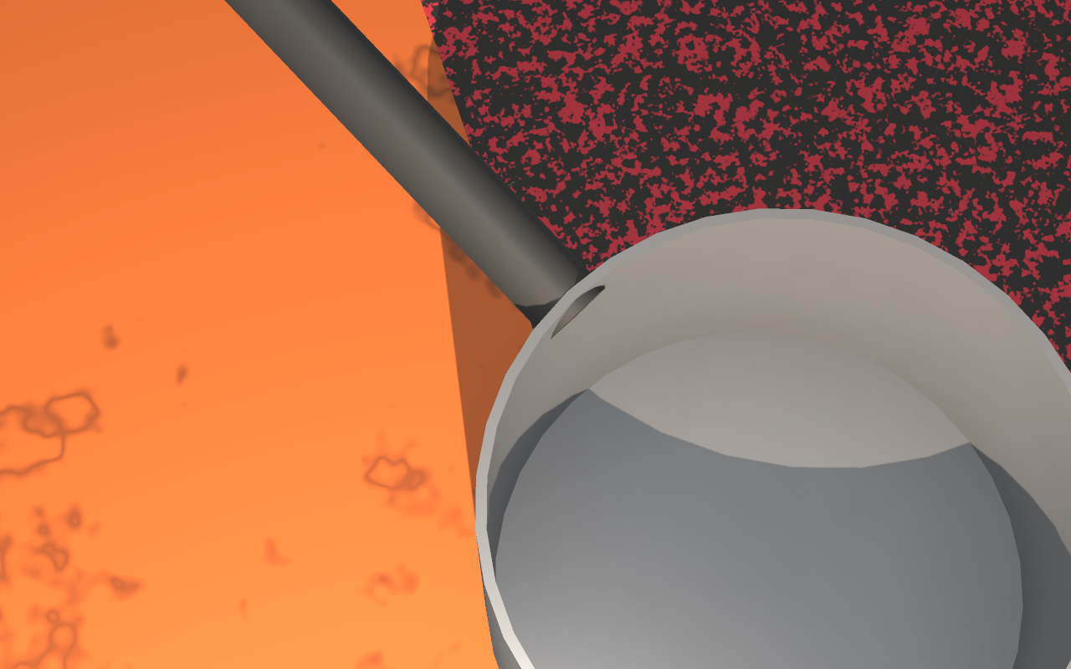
how far away is pixel (956, 549) from the camera in this shot
In inches, please. Use a full sentence.
Answer:
Pixel (956, 549) has a depth from the camera of 29.2 inches.
What's the 3D distance pixel (603, 635) to pixel (949, 564)? In inches, please. Use a full sentence.
Answer:
The straight-line distance between pixel (603, 635) and pixel (949, 564) is 4.2 inches.
Can you estimate how far pixel (102, 412) is from pixel (635, 455)? In inches, please. Use a full sentence.
Answer:
In the real scene, pixel (635, 455) and pixel (102, 412) are separated by 6.5 inches, point to point.
What's the distance from my viewpoint to pixel (102, 412)? In inches, please. Use a full sentence.
Answer:
The distance between the lens and pixel (102, 412) is 29.7 inches.
Taking 10 inches as the threshold, is pixel (577, 666) beyond it from the camera? (Y/N)
Answer:
Y
Judging from the image, how far is pixel (577, 485) from pixel (956, 549)? In inches, please. Use a full sentence.
Answer:
Measured in 3D, the distance from pixel (577, 485) to pixel (956, 549) is 4.6 inches.
